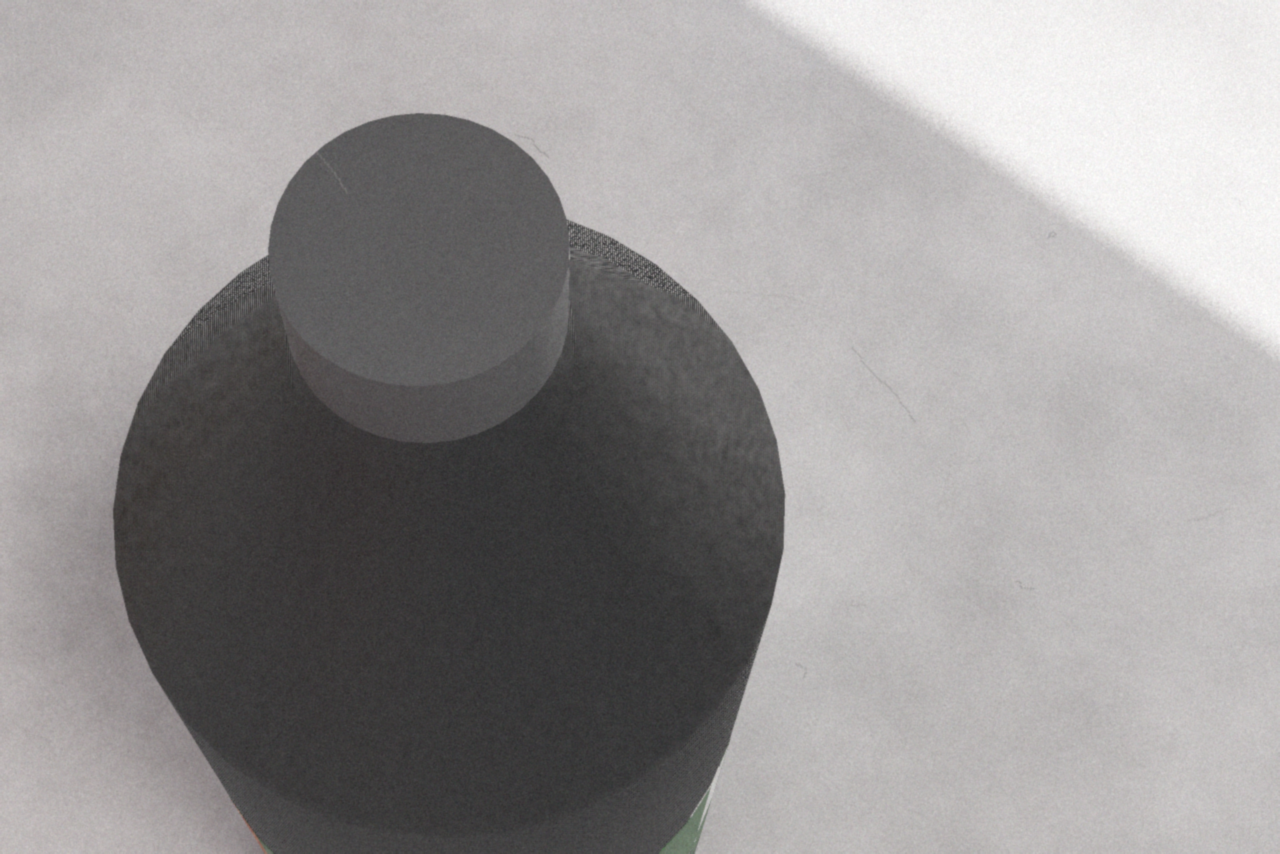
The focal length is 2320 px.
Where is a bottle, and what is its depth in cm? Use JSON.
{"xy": [451, 518], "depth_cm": 25.4}
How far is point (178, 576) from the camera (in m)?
0.28
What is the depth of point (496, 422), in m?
0.24
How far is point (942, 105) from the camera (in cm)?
59.3
